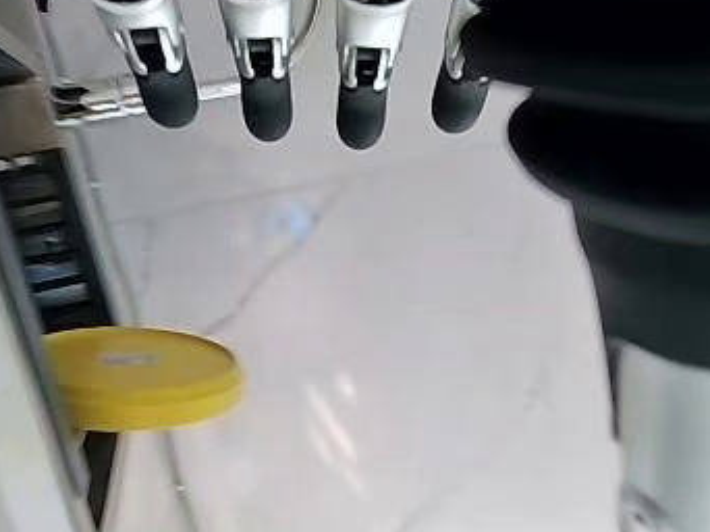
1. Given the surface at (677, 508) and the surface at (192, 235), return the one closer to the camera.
The surface at (677, 508).
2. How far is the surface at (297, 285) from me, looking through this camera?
About 32.9 inches.
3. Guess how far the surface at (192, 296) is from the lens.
About 32.1 inches.
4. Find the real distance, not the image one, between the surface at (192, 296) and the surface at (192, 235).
About 3.0 inches.
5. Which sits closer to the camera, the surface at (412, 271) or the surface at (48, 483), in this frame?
The surface at (48, 483).
